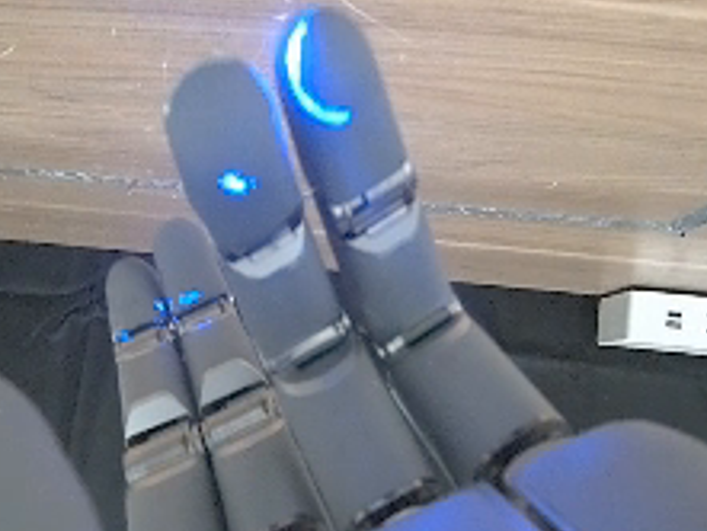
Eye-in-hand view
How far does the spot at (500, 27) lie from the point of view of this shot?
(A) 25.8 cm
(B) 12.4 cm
A

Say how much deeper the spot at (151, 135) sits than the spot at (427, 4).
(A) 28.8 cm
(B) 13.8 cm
B

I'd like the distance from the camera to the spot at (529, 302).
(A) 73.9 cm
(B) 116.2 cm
A

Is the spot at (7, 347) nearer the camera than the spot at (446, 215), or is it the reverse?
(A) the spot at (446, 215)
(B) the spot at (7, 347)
A

